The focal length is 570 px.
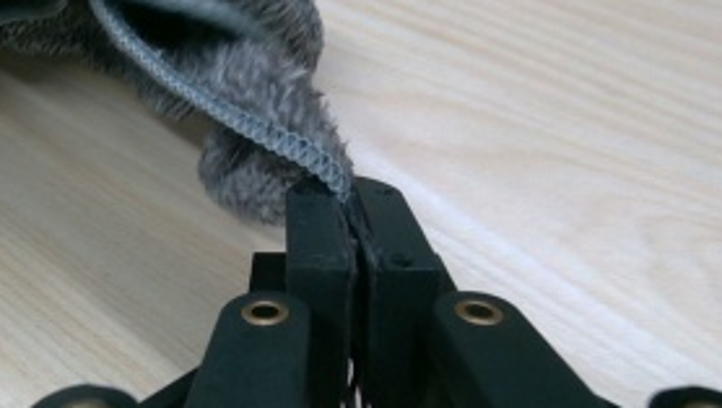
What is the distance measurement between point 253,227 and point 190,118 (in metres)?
0.04

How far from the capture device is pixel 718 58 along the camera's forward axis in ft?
0.66

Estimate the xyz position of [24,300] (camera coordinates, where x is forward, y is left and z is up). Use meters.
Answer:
(0.142, 0.090, -0.026)

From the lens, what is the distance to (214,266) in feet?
0.49

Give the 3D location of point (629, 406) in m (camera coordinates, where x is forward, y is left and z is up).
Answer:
(0.139, -0.061, -0.046)

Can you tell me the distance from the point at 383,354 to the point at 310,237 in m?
0.02

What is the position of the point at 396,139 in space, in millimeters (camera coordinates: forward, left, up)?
(176, -10, 20)

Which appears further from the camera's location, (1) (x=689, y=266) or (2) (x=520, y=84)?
(2) (x=520, y=84)

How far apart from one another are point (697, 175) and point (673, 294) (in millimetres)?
41

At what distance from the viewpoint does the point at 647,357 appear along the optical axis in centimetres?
14.7

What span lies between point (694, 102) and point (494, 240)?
8.5 centimetres

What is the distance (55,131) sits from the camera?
0.560 ft

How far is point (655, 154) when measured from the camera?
17.8 cm

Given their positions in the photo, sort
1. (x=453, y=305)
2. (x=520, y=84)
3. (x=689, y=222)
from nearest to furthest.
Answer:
(x=453, y=305) → (x=689, y=222) → (x=520, y=84)

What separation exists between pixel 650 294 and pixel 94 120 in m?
0.17

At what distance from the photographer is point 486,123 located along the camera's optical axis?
0.18 m

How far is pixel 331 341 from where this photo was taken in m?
0.08

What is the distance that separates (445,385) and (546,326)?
89mm

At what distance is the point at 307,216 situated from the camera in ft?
0.29

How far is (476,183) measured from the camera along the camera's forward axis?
0.17 metres

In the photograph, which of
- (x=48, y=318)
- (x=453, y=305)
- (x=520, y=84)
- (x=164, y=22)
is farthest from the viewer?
(x=520, y=84)

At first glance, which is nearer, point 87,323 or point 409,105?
point 87,323
